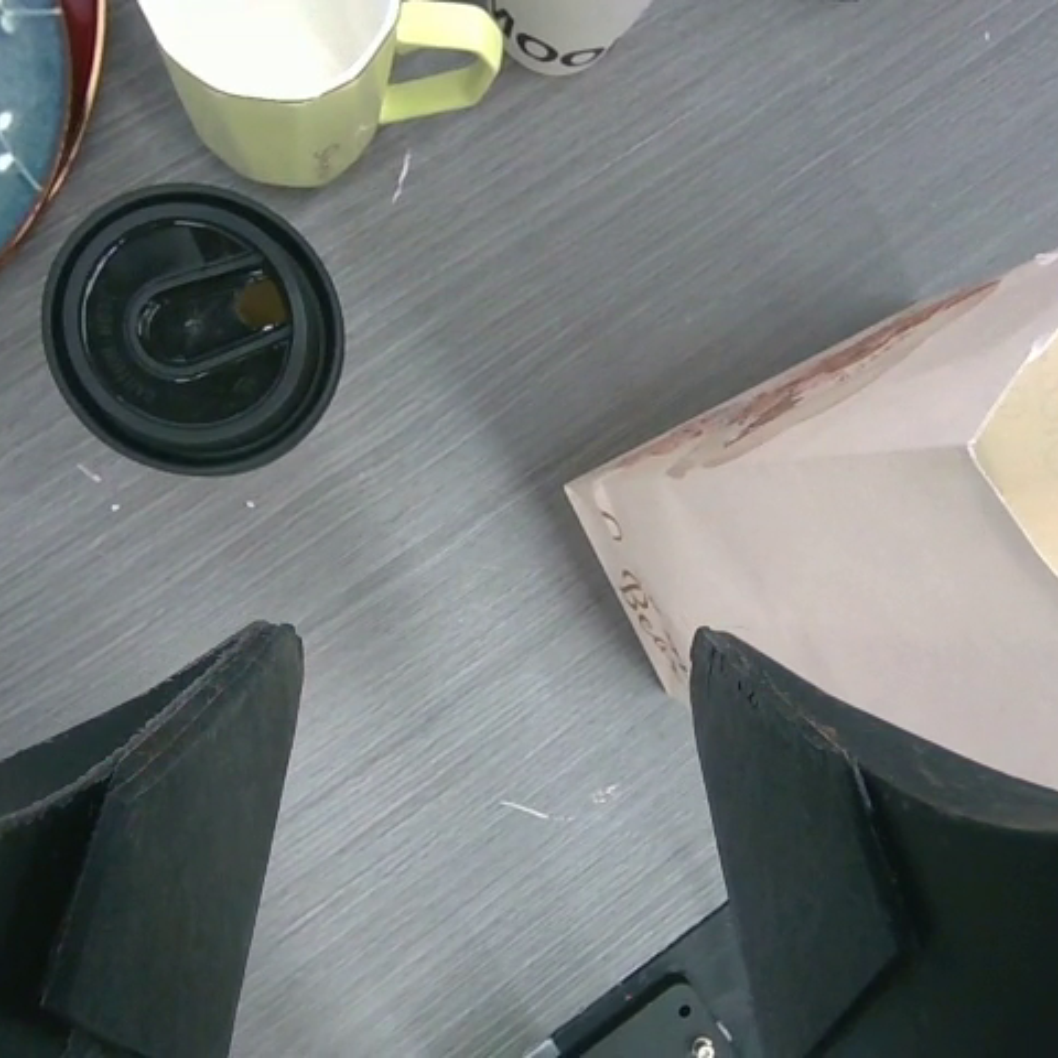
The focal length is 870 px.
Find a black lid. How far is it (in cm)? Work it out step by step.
Pixel: (192, 318)
Opposite edges: (45, 329), (342, 329)
Size in pixels = 342 - 45 = 297 px
True size: about 8.7 cm
Distance from the camera = focal length * true size / size in pixels = 870 * 8.7 / 297 = 25.5 cm
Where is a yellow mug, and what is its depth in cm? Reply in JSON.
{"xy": [285, 89], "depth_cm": 26.6}
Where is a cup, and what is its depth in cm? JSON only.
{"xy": [556, 38], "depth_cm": 35.7}
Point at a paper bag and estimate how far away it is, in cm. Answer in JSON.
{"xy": [953, 519], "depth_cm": 15.5}
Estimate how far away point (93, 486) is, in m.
0.364
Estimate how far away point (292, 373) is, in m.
0.259
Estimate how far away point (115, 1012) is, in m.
0.080
